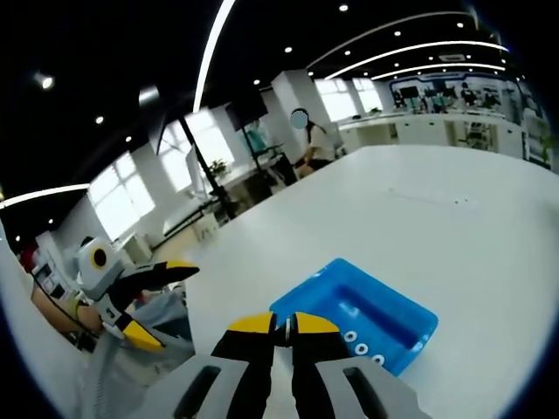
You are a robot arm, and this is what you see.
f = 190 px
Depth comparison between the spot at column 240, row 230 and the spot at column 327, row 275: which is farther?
The spot at column 240, row 230.
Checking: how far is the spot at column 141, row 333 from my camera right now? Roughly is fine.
Around 4 inches.
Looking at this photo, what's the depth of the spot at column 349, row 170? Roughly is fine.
Around 28 inches.
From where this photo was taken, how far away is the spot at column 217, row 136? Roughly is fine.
Around 151 inches.
